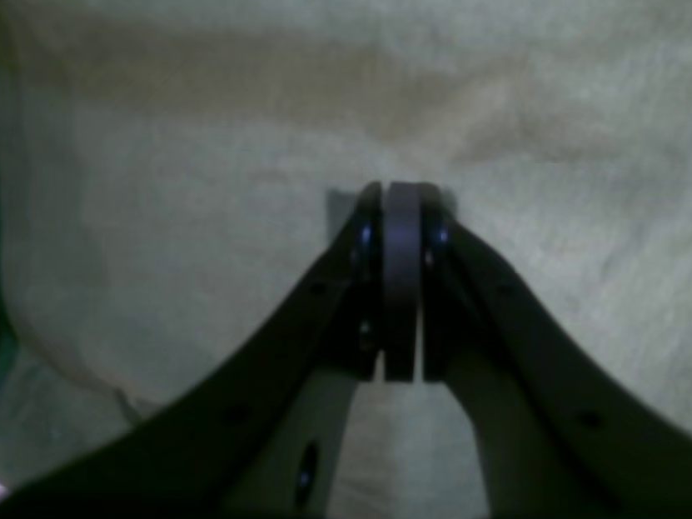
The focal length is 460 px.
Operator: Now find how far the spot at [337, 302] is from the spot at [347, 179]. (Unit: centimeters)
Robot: Roughly 5.2 cm.
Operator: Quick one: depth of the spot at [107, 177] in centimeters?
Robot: Looks like 14.2 cm.
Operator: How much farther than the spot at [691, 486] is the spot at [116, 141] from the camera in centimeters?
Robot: 9.4 cm more distance.
